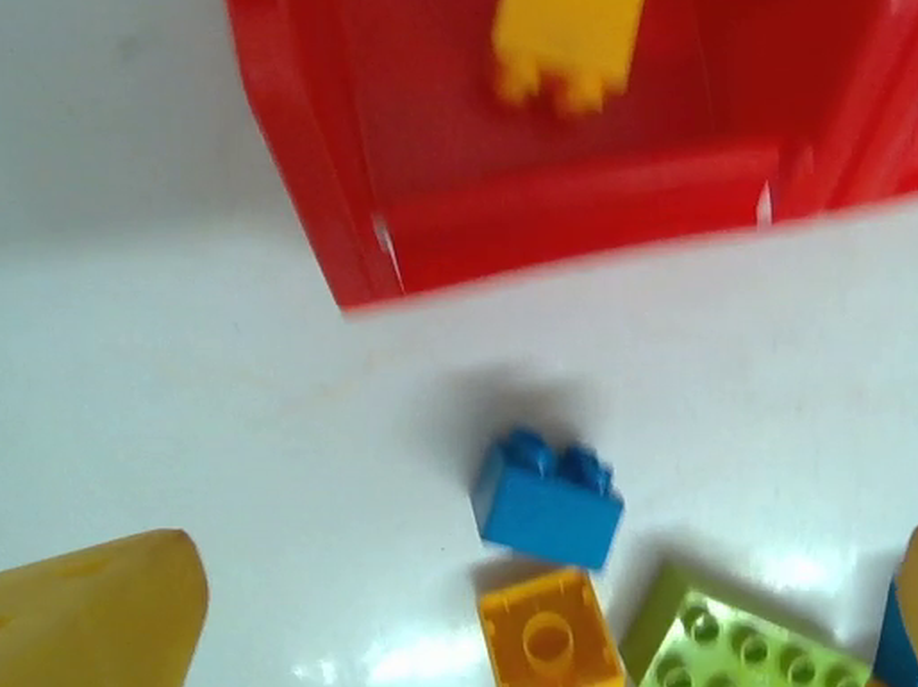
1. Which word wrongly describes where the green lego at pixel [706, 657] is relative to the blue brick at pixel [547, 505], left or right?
Left.
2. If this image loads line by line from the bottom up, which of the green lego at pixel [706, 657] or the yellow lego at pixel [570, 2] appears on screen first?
The green lego.
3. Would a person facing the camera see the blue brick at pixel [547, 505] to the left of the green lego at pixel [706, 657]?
No.
